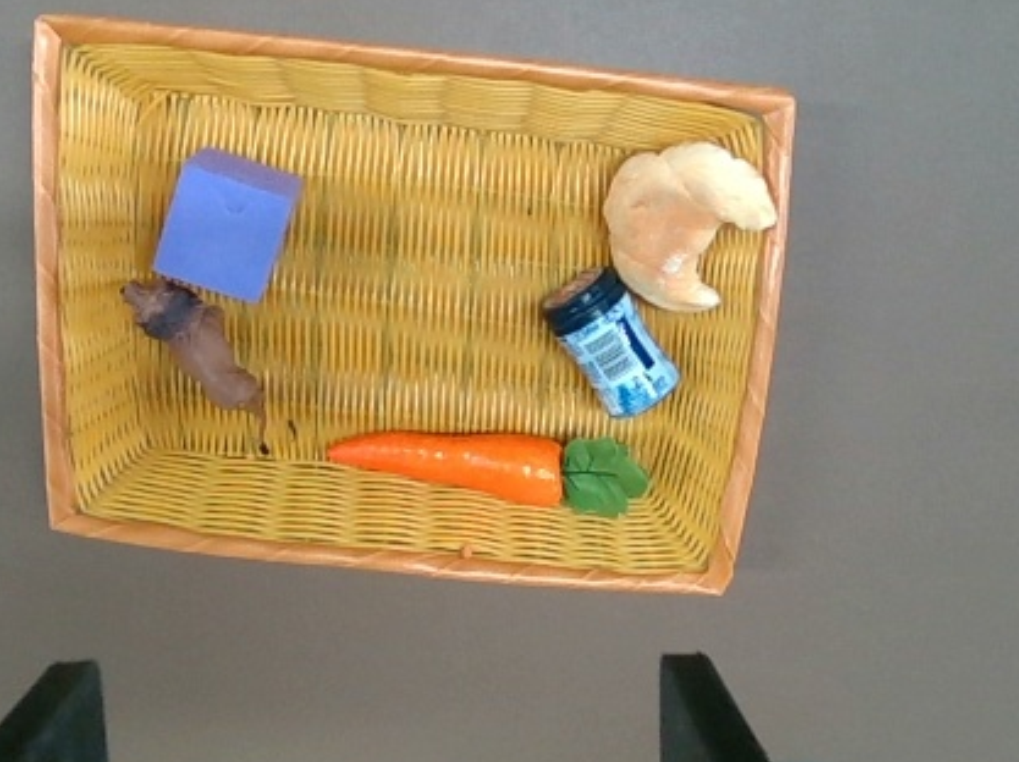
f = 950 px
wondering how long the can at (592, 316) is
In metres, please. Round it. 0.08m, roughly.
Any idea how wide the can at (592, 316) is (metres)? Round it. Approximately 0.04m.
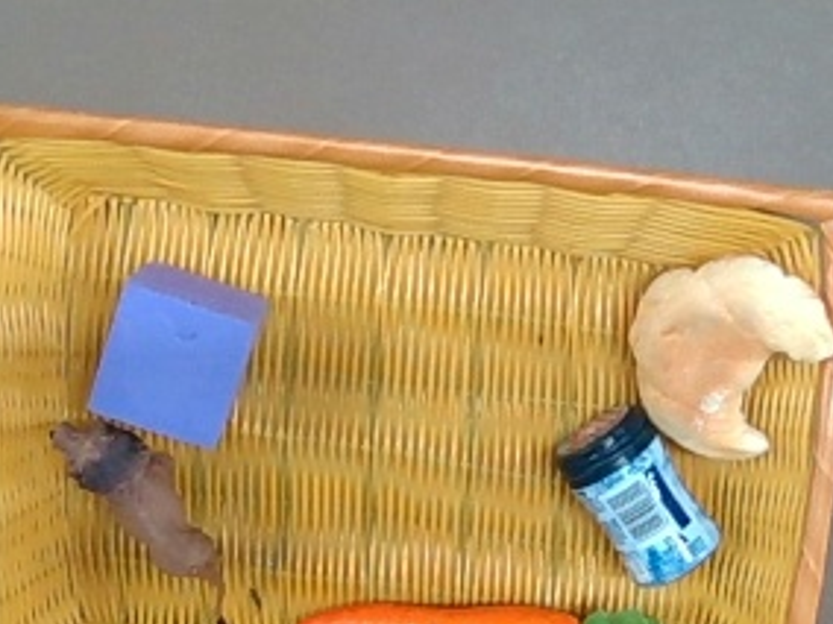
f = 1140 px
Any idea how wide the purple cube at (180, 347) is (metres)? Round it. Approximately 0.06m.
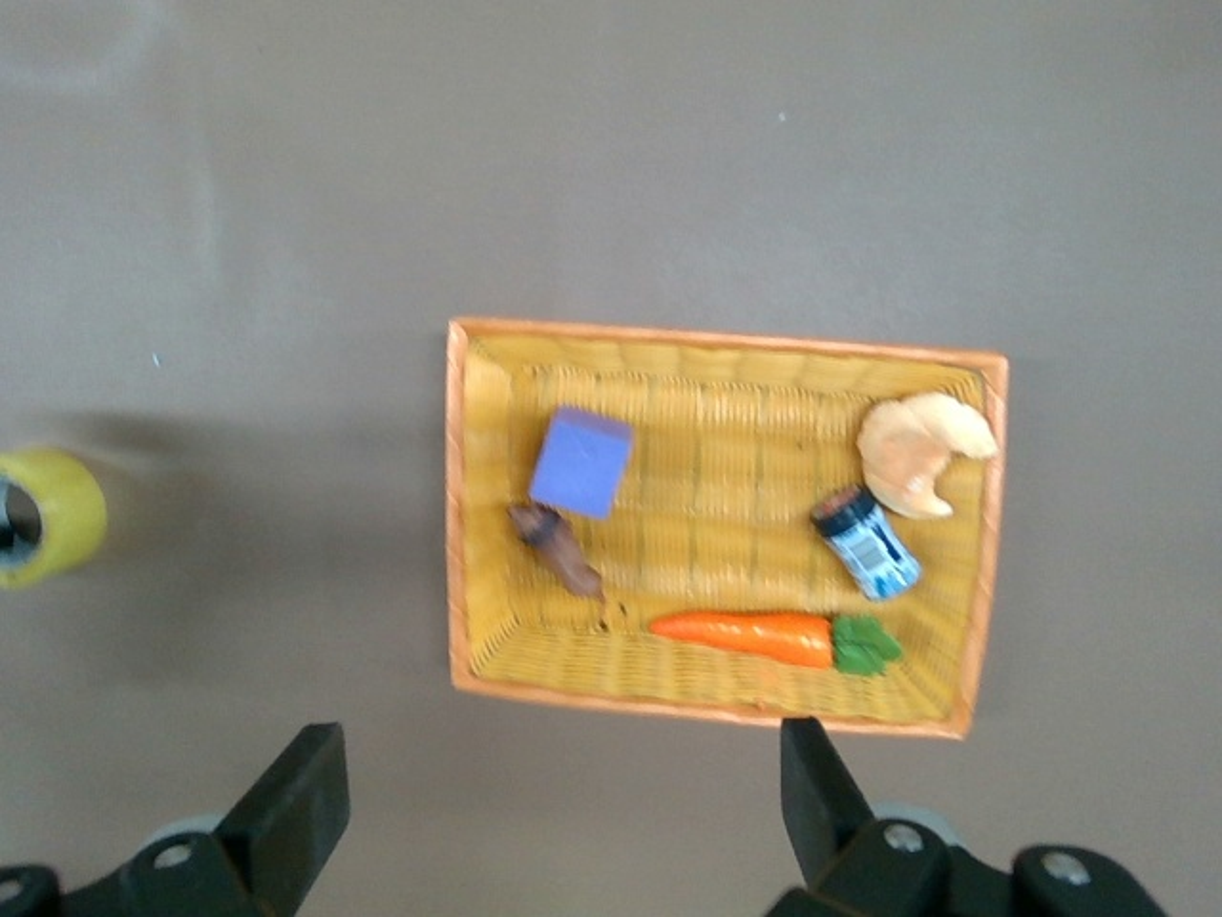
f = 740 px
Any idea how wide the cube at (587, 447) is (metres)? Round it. Approximately 0.06m.
